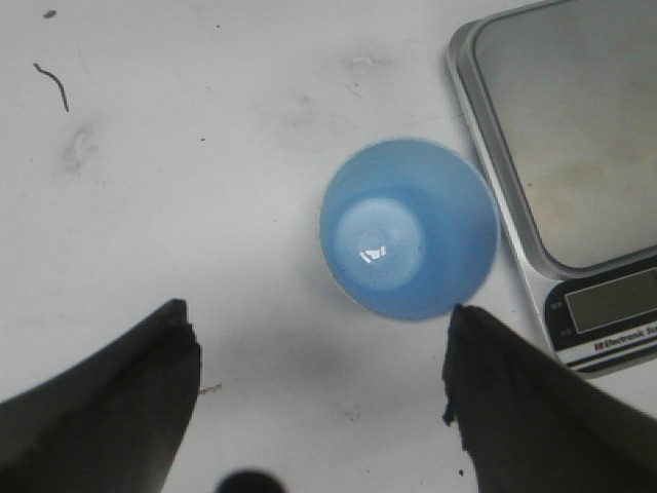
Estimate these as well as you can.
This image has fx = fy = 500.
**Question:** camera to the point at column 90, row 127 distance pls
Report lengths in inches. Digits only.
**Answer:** 11.3

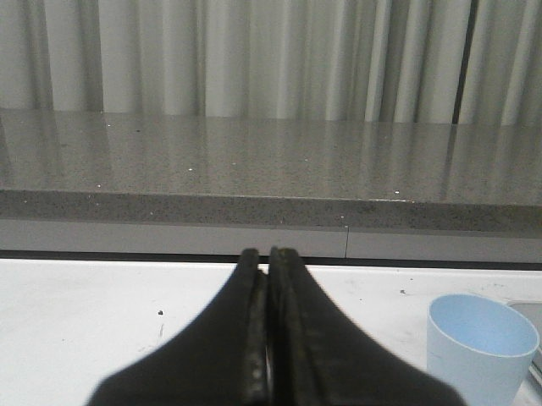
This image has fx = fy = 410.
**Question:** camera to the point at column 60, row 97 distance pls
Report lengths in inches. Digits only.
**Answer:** 43.4

